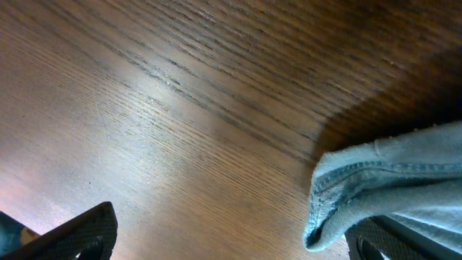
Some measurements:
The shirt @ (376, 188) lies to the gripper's right.
